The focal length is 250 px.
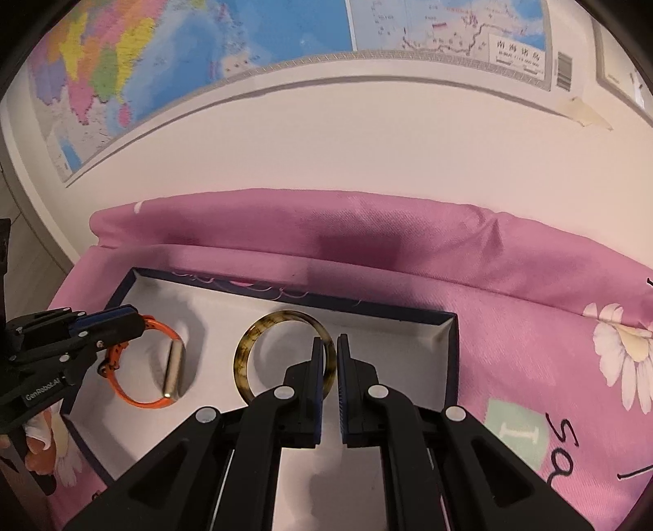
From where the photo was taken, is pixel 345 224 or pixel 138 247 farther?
pixel 138 247

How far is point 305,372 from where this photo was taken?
9.1cm

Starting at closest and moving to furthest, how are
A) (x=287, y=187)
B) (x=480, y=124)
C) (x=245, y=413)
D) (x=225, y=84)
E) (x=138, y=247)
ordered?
(x=245, y=413) → (x=480, y=124) → (x=225, y=84) → (x=287, y=187) → (x=138, y=247)

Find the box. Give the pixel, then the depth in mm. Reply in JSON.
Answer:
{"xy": [447, 351], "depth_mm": 129}

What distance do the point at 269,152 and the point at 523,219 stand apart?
0.220 meters

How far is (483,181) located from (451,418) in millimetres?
167

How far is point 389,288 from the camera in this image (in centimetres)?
15.9

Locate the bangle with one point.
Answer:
(244, 355)

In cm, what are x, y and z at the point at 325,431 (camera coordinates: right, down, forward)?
(-0.1, 8.5, 12.6)

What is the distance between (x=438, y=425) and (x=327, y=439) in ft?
0.260

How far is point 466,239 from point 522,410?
0.130 meters

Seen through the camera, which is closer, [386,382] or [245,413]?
[245,413]

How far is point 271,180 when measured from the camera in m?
0.214

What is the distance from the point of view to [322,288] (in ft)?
0.555

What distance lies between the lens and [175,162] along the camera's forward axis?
223 mm

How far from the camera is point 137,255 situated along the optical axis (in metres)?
0.247

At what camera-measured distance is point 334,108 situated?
0.147 m

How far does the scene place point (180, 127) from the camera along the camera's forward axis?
184 millimetres

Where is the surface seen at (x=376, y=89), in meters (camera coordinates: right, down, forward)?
(0.032, -0.128, 0.127)
